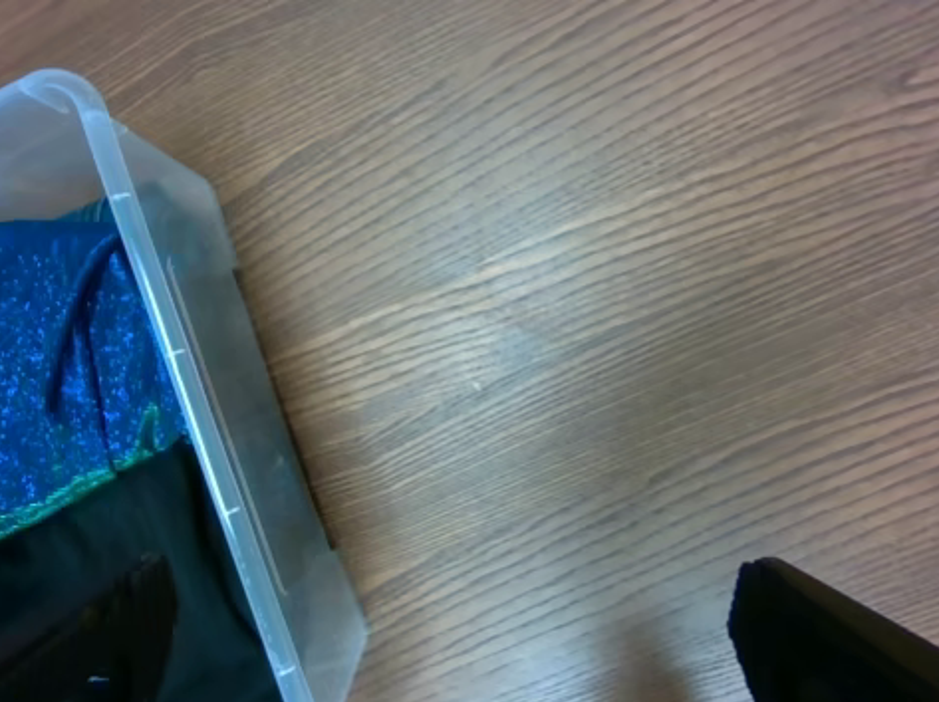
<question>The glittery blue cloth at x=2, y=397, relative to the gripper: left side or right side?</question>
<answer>left</answer>
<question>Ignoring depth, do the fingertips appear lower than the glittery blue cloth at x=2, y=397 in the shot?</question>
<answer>yes</answer>
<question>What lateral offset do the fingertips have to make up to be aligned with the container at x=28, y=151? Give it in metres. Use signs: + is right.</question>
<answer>-0.241</answer>
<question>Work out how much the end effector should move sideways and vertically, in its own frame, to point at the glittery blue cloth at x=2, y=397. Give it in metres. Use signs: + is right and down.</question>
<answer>[-0.240, 0.090]</answer>
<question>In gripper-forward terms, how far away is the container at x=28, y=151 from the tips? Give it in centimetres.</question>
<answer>30.1</answer>
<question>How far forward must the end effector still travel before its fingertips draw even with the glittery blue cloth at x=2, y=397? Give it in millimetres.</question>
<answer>224</answer>
